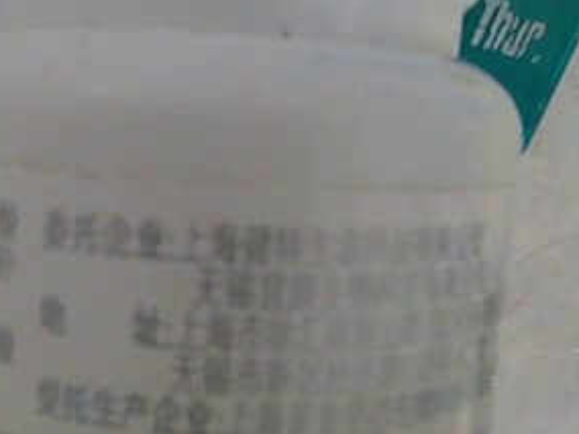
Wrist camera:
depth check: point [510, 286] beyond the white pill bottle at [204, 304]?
yes
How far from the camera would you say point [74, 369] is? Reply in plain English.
The distance between the lens and point [74, 369] is 0.051 m.
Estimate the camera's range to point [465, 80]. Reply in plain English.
The distance between the lens and point [465, 80] is 0.060 m.
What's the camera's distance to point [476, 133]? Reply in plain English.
The image puts point [476, 133] at a depth of 0.059 m.
